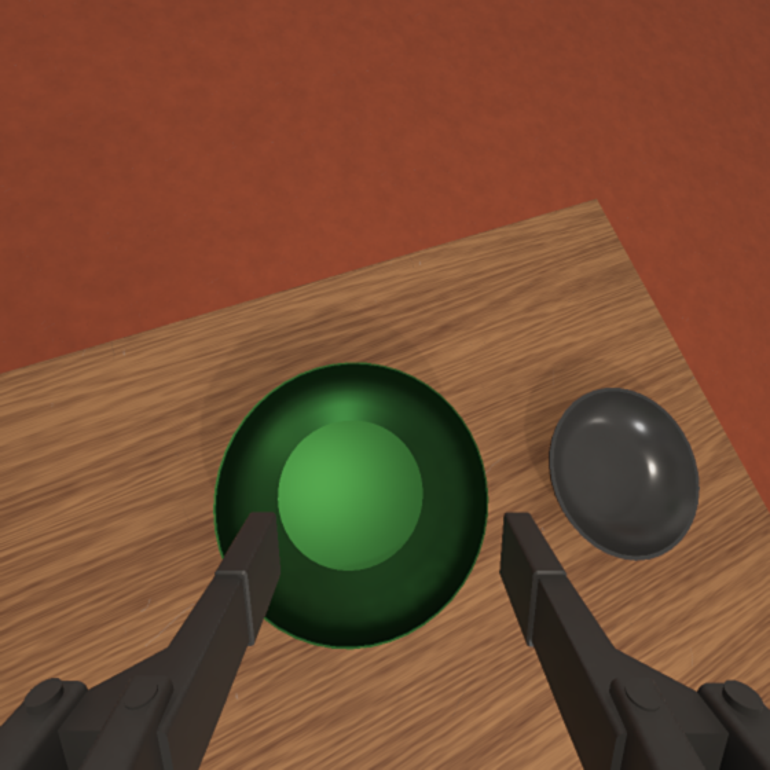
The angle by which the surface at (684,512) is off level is 61°.
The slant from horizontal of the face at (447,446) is 46°.
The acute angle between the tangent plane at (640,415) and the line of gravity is 42°.
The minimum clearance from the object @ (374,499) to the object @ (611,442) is 6 cm.
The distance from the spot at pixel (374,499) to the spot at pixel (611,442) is 20 cm.
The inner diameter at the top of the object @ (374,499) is 16 cm.
